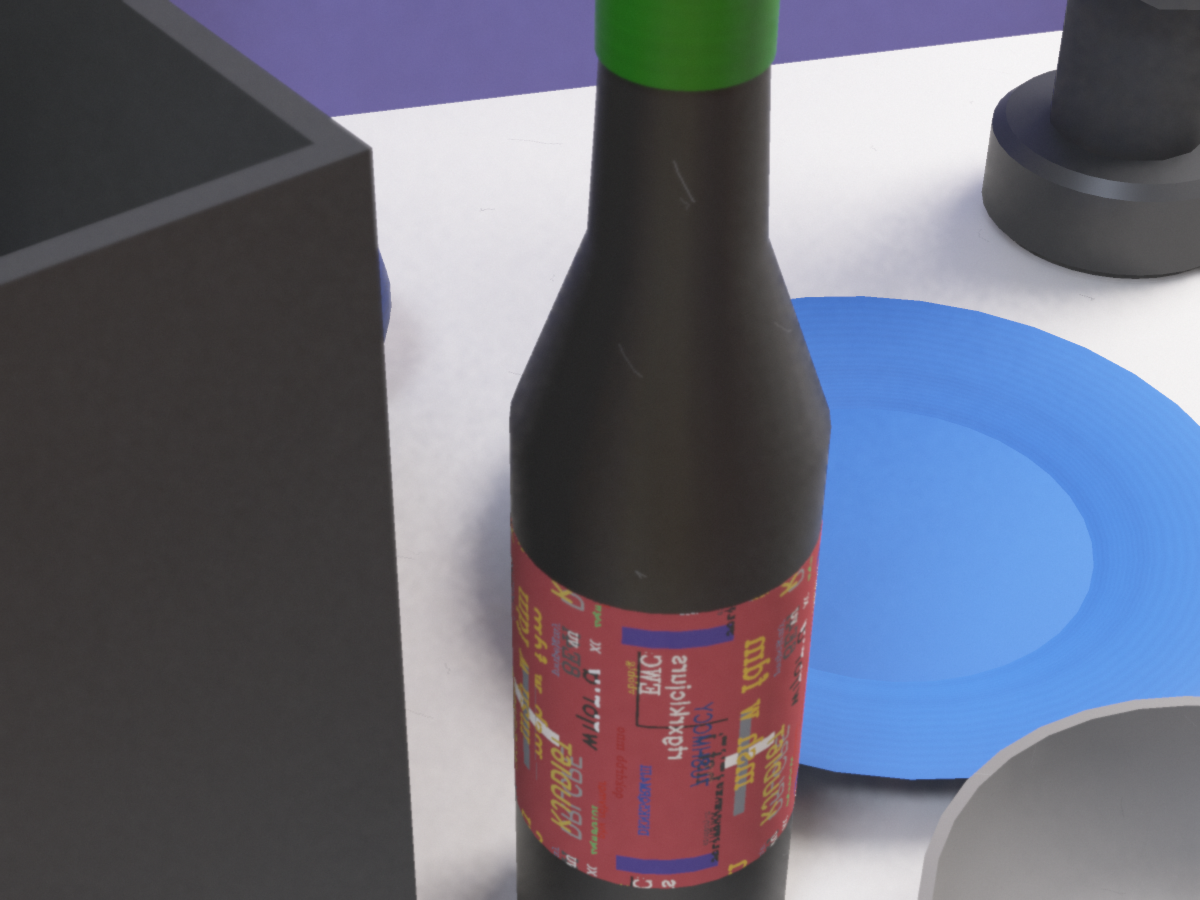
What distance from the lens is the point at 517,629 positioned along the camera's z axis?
426mm

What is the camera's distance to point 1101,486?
0.60 m

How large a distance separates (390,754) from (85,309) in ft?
0.41

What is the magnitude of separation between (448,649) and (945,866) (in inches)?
5.94

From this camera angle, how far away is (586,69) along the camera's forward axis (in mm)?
918

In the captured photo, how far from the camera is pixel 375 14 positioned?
877 mm

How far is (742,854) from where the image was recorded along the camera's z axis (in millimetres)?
444

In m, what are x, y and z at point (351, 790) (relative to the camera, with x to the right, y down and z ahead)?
(-0.045, 0.061, 0.392)

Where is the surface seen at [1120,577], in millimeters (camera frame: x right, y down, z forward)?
(136, 33, 569)

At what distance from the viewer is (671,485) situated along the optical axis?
14.95 inches

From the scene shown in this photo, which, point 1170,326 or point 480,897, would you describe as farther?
point 1170,326

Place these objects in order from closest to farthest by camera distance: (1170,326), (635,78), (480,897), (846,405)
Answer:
(635,78)
(480,897)
(846,405)
(1170,326)

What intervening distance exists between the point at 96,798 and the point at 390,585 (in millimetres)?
60

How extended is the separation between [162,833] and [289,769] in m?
0.03

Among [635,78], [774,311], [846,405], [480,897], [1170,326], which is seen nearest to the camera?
[635,78]

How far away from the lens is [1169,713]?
0.49 meters

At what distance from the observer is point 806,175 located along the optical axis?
74.2 centimetres

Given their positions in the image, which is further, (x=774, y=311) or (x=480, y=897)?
(x=480, y=897)

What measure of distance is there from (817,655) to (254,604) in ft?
0.75

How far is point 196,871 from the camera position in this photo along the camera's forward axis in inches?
14.81

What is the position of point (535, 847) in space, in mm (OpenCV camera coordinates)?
(-13, 83, 455)

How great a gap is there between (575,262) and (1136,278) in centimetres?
35.6
